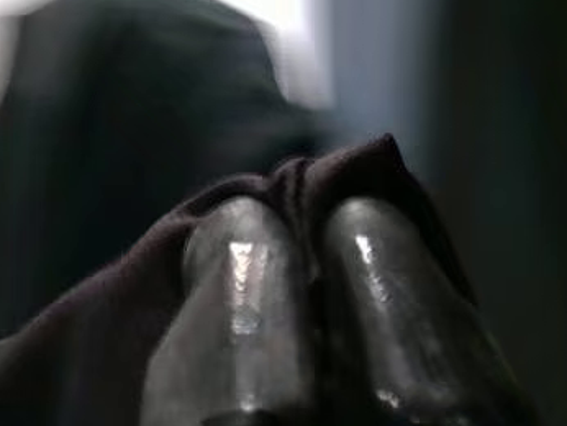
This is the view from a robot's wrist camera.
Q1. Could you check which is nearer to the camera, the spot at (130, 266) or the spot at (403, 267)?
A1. spot at (403, 267)

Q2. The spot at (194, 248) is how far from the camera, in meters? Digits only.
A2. 0.078

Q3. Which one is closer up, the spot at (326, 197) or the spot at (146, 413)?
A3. spot at (146, 413)

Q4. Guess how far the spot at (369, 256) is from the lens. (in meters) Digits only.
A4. 0.071

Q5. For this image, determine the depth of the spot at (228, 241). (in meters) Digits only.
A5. 0.075

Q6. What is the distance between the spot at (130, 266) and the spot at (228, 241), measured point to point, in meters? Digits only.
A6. 0.030

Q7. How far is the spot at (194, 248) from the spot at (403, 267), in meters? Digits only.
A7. 0.025

